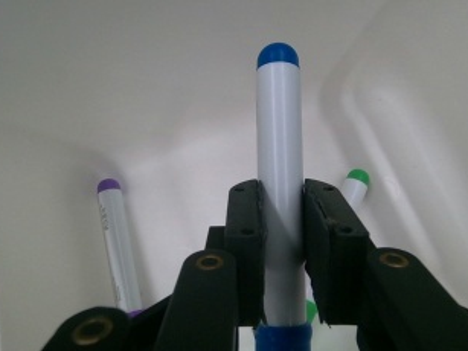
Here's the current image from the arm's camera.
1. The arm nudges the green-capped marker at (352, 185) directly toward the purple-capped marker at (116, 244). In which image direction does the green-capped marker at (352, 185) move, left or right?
left
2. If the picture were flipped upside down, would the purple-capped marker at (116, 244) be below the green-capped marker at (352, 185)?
no
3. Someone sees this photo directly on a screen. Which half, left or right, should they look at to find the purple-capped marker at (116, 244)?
left
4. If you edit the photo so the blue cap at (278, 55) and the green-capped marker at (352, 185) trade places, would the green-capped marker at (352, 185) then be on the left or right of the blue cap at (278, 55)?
left
